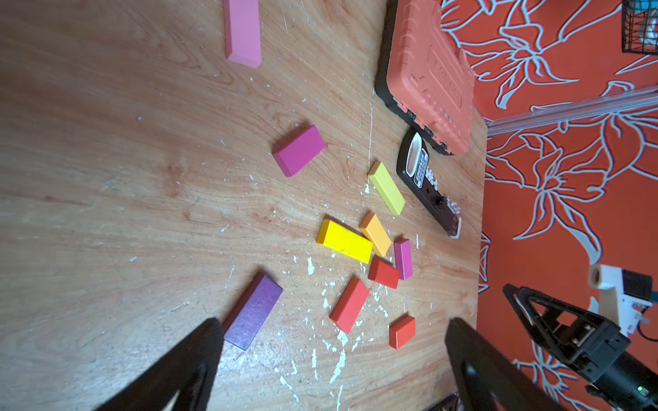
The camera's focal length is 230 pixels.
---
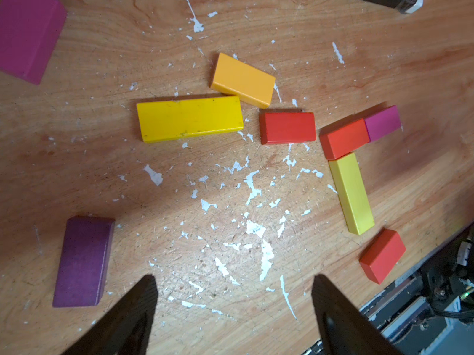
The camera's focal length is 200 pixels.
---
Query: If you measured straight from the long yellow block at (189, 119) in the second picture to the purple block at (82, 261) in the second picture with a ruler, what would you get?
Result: 130 millimeters
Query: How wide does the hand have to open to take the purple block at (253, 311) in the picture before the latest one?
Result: 32 millimeters
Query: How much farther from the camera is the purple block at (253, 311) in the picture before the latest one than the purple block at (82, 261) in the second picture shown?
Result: 69 millimeters
